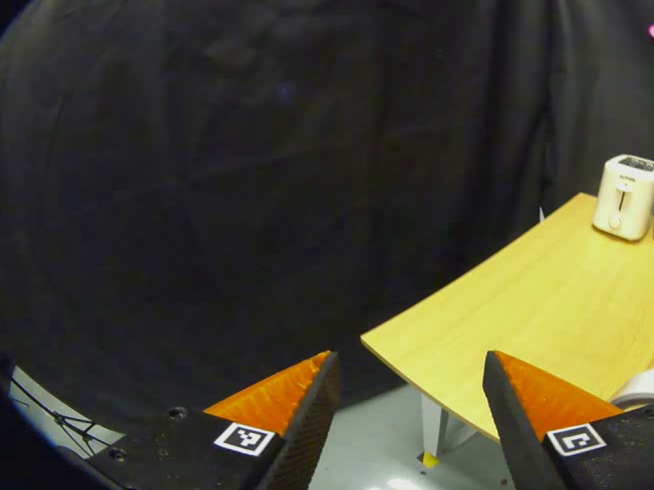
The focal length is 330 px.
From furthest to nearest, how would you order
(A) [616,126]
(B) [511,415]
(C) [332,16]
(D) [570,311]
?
1. (A) [616,126]
2. (C) [332,16]
3. (D) [570,311]
4. (B) [511,415]

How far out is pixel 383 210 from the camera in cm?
60.1

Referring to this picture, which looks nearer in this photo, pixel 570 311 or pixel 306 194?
pixel 570 311

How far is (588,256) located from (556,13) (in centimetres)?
80.0

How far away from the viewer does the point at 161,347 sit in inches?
22.04

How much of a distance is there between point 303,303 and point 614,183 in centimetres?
68.6

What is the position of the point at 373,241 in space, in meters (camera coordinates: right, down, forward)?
(0.092, -0.009, 0.621)

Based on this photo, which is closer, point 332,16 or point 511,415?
point 511,415

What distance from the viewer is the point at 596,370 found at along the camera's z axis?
236 millimetres

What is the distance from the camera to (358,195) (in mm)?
564

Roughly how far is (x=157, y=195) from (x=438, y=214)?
553 mm

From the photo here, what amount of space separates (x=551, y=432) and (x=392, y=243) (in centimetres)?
59.7

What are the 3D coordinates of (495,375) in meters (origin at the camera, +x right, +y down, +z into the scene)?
(0.069, 0.068, 0.115)

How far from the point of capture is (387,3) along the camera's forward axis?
40.7 cm

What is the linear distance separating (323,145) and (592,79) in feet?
2.471

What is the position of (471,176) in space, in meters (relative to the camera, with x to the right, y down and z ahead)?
(0.321, -0.177, 0.644)

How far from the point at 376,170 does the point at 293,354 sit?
18.76 inches

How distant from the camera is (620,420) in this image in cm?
4.8

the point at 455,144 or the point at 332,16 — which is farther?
the point at 455,144

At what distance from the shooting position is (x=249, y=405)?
103mm

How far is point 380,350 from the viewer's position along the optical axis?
13.79 inches

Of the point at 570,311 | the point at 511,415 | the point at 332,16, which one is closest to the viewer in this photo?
the point at 511,415

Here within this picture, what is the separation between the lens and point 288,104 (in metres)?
0.449
